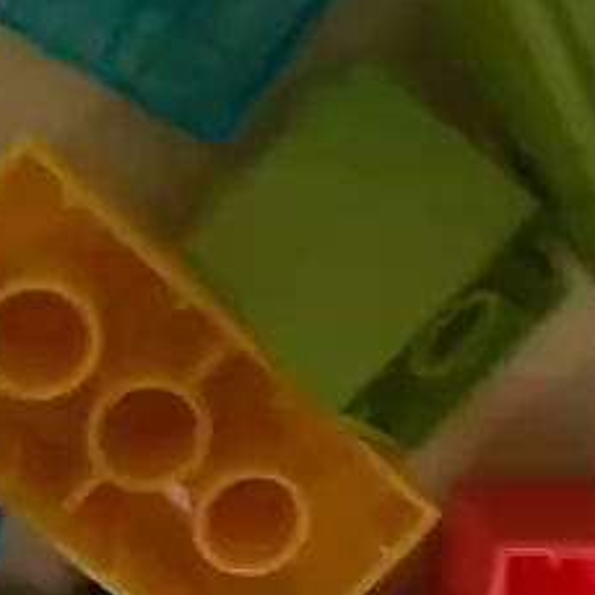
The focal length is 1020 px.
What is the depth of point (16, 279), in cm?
11.0
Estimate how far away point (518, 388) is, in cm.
15.0
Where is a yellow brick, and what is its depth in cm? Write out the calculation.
Pixel: (131, 414)
Edge pixels: (36, 534), (226, 320)
Span in pixels = sqrt((226 - 36)^2 + (534 - 320)^2) = 286 px
True span ≈ 3.2 cm
Depth = focal length * true span / span in pixels = 1020 * 3.2 / 286 = 11.4 cm
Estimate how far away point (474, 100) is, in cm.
13.8
